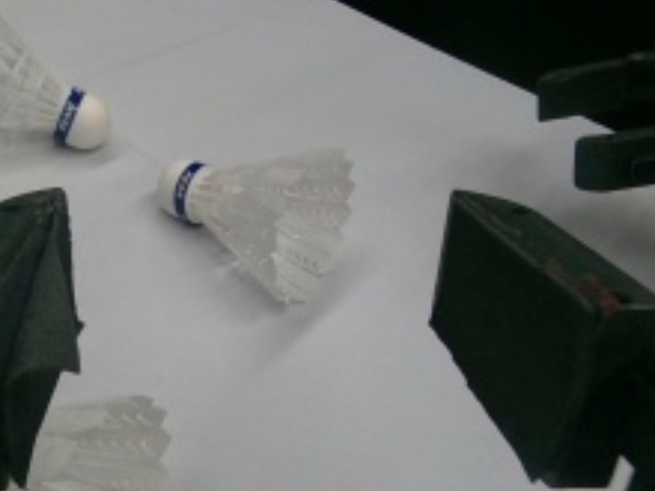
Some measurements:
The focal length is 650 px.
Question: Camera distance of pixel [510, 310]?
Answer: The camera is 9.5cm from pixel [510, 310].

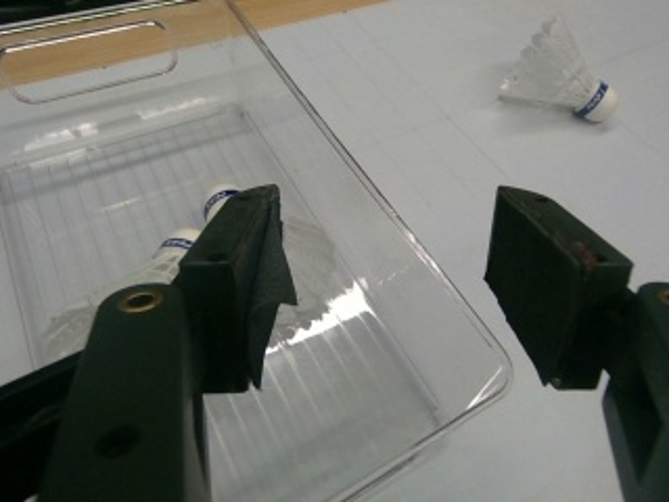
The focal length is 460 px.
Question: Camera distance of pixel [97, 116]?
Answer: The camera is 30.8cm from pixel [97, 116].

